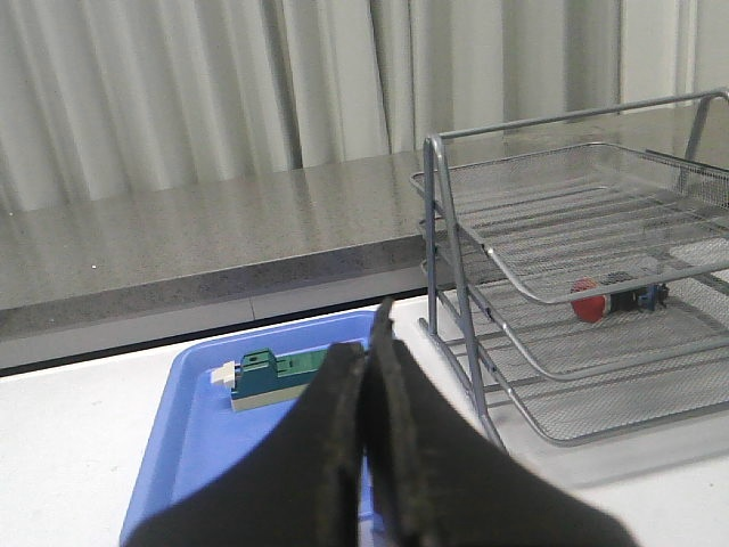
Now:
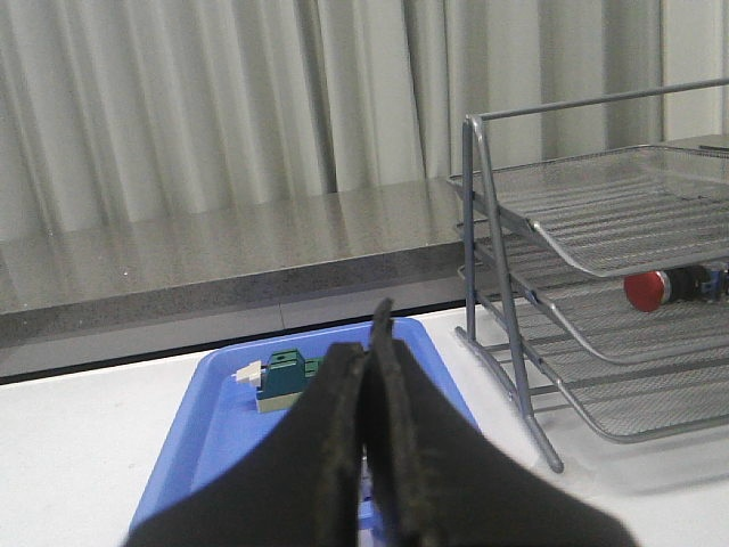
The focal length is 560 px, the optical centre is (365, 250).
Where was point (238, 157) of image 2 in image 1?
[201, 134]
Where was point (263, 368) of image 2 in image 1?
[237, 368]
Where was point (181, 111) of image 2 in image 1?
[140, 87]
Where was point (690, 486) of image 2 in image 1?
[621, 478]
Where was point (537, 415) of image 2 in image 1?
[490, 410]
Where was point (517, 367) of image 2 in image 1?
[473, 367]
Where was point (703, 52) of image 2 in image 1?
[660, 28]
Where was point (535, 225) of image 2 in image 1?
[490, 251]
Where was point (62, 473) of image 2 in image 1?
[47, 477]
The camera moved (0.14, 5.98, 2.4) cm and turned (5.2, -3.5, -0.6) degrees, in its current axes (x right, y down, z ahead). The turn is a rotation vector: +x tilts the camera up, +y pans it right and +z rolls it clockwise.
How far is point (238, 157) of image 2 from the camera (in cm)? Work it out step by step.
In image 1: (201, 134)
Lens distortion: small
With the camera's turn undone = (201, 134) rotated by (-5.2, 3.5, 0.6) degrees = (241, 186)
Disparity in y = 186 - 157 = 29 px
Pixels from centre = 186 - 250 = -64 px
Depth = (focal length * move down - pixels from centre * move ahead) / disparity = (560 * 5.98 - (-64) * 2.4) / 29 = (3348.8 - (-153.6)) / 29 = 3502.4 / 29 = 120.8 cm
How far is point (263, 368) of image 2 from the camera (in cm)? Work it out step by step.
In image 1: (237, 368)
Lens distortion: small
With the camera's turn undone = (237, 368) rotated by (-5.2, 3.5, 0.6) degrees = (269, 419)
Disparity in y = 419 - 368 = 51 px
Pixels from centre = 419 - 250 = 169 px
Depth = (focal length * move down - pixels from centre * move ahead) / disparity = (560 * 5.98 - 169 * 2.4) / 51 = (3348.8 - 405.6) / 51 = 2943.2 / 51 = 57.7 cm
